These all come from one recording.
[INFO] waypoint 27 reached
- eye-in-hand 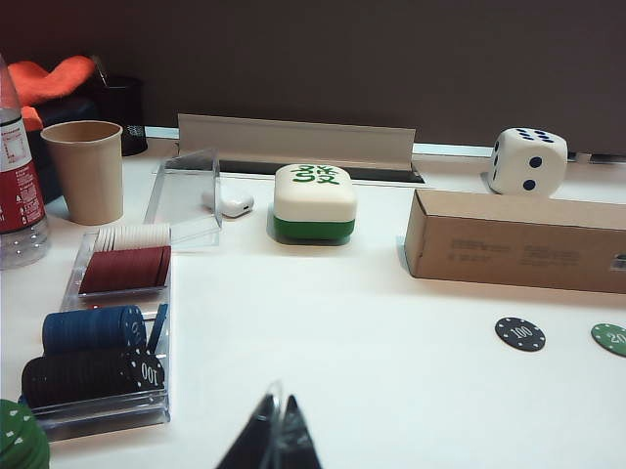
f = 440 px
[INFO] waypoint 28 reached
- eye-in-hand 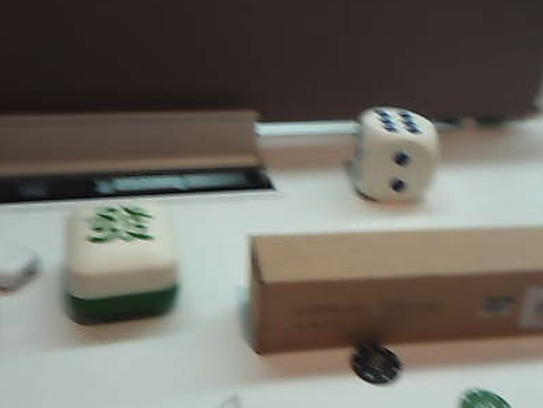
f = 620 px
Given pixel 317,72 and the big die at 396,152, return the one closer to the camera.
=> The big die at 396,152
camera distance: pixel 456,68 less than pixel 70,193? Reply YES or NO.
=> NO
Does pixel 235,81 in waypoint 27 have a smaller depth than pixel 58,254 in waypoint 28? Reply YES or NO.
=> NO
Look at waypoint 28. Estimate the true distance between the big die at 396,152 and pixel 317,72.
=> 17.5 cm
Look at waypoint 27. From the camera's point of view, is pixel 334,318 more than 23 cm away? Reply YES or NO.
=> YES
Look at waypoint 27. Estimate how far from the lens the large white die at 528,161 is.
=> 59.0 cm
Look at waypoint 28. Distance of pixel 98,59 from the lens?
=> 70.7 cm
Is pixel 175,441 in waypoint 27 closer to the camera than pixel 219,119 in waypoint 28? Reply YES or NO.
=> YES
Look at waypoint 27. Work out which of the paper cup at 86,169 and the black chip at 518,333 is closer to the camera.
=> The black chip
